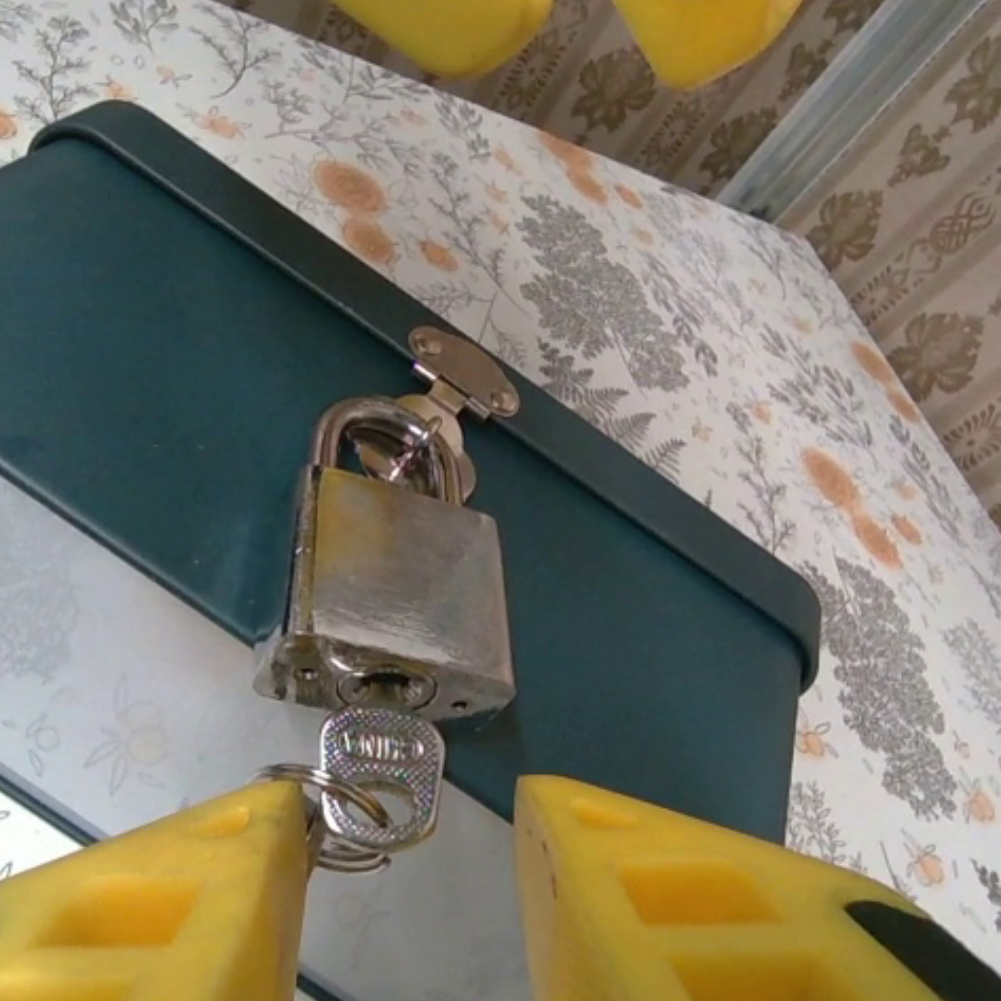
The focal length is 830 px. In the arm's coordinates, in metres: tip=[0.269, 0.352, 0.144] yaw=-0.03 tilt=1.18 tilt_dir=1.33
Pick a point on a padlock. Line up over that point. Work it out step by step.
Padlock: pixel (398, 610)
Spot straight below the gripper: (412, 818)
Offset right in the image ~ -0.008 m
Offset up in the image ~ 0.019 m
Image right, in the arm's axes = (cos(yaw), sin(yaw)) = (cos(-0.03), sin(-0.03)) = (1.000, -0.030)
Image up, in the arm's axes = (-sin(yaw), cos(yaw)) = (0.030, 1.000)
Move = offset right * image right + offset up * image up = -0.008 * (1.000, -0.030) + 0.019 * (0.030, 1.000) = (-0.007, 0.019) m
Target = tip + move = (0.269, 0.352) + (-0.007, 0.019) = (0.262, 0.371) m
Length of the move = sqrt((-0.007)**2 + 0.019**2) = 0.02025 m
Already lined up (within 0.02 m)? 0.02025 >= 0.02, so no
